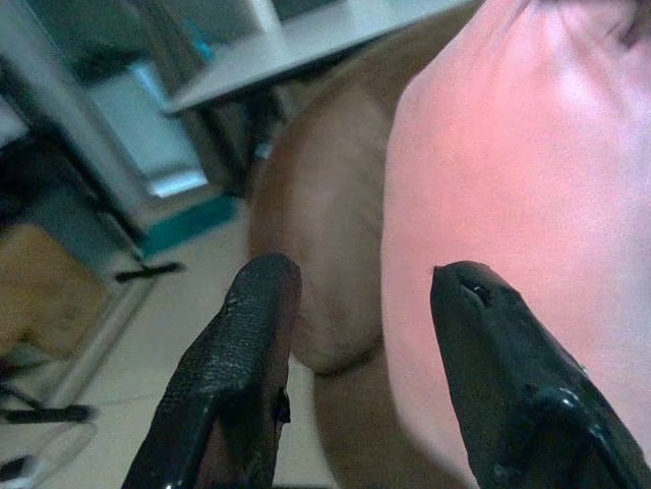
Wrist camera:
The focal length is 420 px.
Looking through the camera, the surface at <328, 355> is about fifty-nine centimetres away.
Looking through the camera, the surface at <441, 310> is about nine centimetres away.
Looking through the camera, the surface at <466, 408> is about eight centimetres away.
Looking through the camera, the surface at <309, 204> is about fifty-eight centimetres away.
